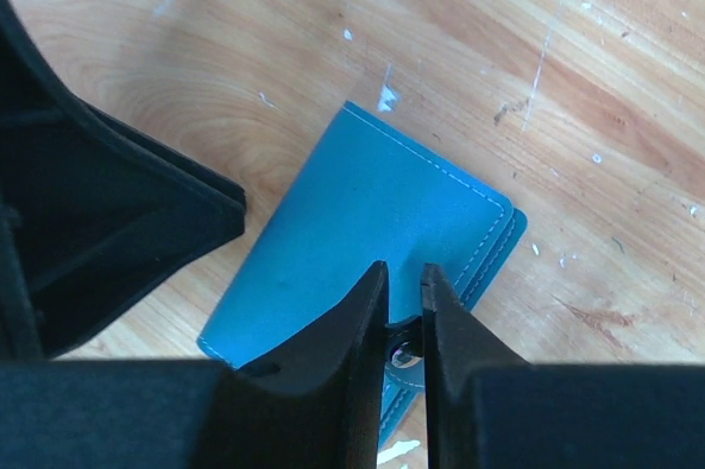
Which direction and how far sideways to align the fingertips with the card holder at pixel (369, 215) in centimetres?

1.5 cm left

How far away from the viewer does the card holder at pixel (369, 215) sit?
a) 17.7 cm
b) 11.6 cm

a

